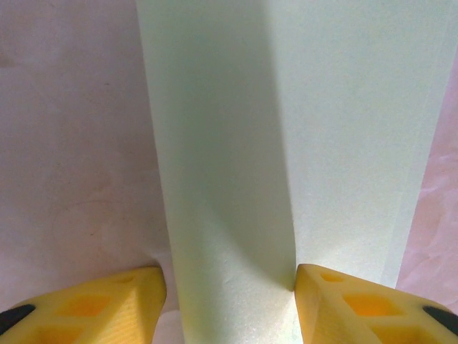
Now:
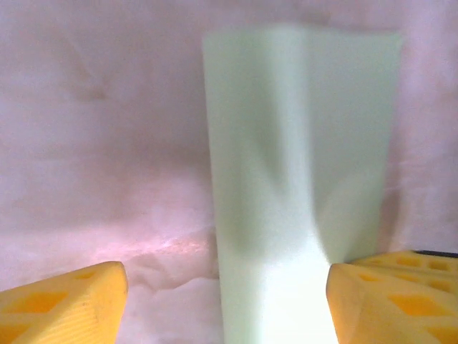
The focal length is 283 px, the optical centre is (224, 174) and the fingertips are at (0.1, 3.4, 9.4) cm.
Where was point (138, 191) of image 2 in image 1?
[80, 204]
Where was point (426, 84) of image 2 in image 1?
out of view
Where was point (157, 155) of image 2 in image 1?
[101, 153]
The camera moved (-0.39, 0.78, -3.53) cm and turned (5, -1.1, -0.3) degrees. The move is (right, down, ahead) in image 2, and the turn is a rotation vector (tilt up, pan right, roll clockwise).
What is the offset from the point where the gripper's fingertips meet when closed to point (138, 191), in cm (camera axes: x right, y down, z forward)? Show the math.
In image 1: (80, 204)
Lens distortion: small
With the camera's turn undone = (80, 204) rotated by (-5, 1.1, 0.3) degrees = (85, 228)
Disparity in x = 85 - 138 = -53 px
Pixels from centre = 85 - 224 = -139 px
Depth = (focal length * move right - pixels from centre * move ahead) / disparity = (283 * (-0.39) - (-139) * (-3.53)) / (-53) = (-110.37 - 490.67) / (-53) = -601.04 / (-53) = 11.3 cm
Right of the camera = (x - centre x) * depth / focal length = (138 - 224) * 11.3 / 283 = -3.4 cm
Down from the camera = (y - centre y) * depth / focal length = (191 - 174) * 11.3 / 283 = 0.7 cm
From the fingertips = (right, down, depth) - fingertips = (-3.4, 0.7, 11.3) - (0.1, 3.4, 9.4) = (-3.5, -2.7, 1.9) cm
Between the fingers? no
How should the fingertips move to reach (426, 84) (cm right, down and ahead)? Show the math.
In image 1: out of view, so can't triangulate
Depth ≈ 12.4 cm
Right of the camera ≈ 9.0 cm
Down from the camera ≈ -4.0 cm
From the fingertips = (right, down, depth) - fingertips = (9.0, -4.0, 12.4) - (0.1, 3.4, 9.4) = (8.9, -7.4, 3.0) cm
Between the fingers? no
